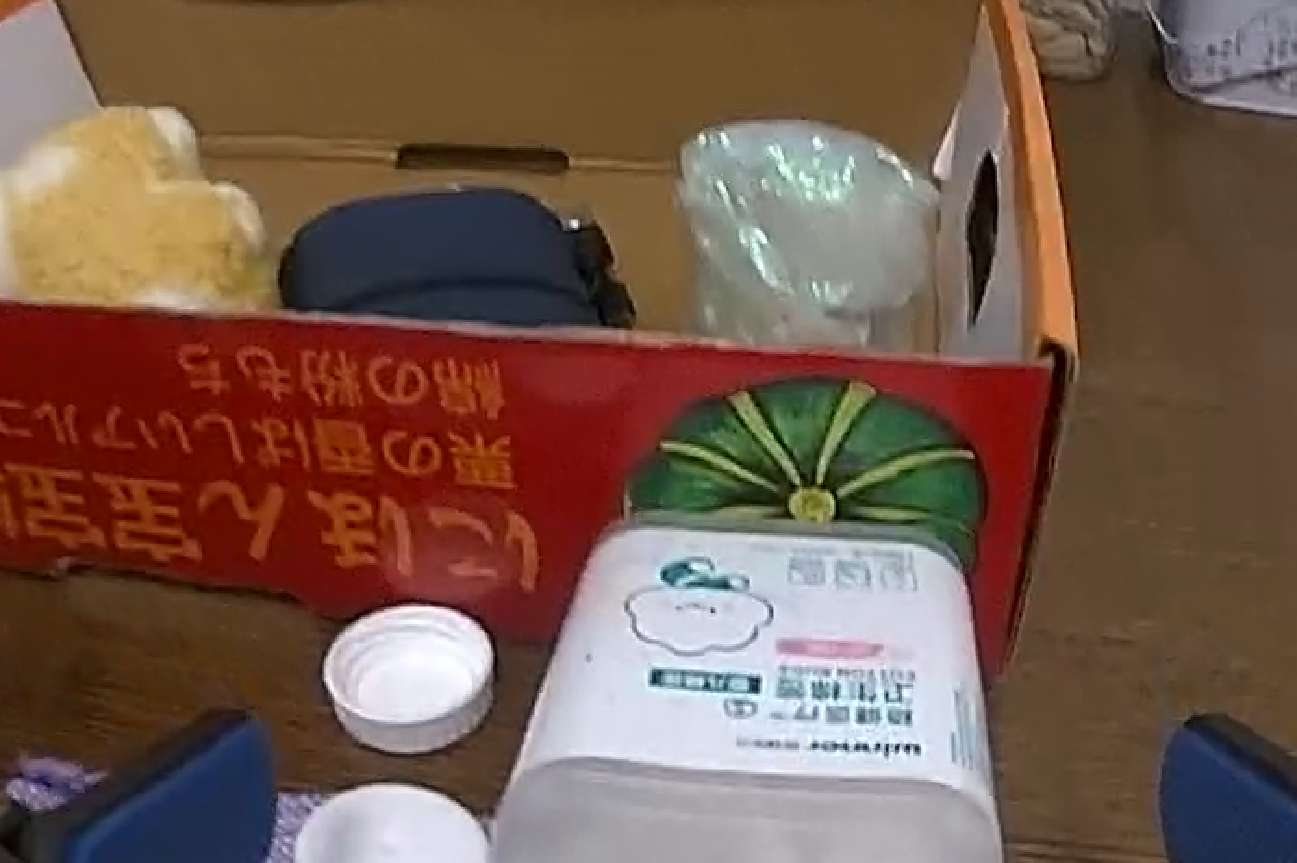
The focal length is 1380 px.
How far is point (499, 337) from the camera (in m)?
0.213
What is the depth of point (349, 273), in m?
0.309
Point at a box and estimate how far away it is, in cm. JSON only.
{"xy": [336, 463], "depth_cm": 23.3}
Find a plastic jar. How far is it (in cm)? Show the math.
Location: (747, 830)
Edges: (508, 786), (995, 815)
Apparent size = √((995 - 508)² + (815 - 786)²) = 488 px
Physical size ≈ 6.1 cm
Distance from the camera = focal length × physical size / apparent size = 1380 × 6.1 / 488 = 17.2 cm
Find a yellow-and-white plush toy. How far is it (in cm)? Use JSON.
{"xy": [110, 212], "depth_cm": 29.4}
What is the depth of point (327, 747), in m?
0.231
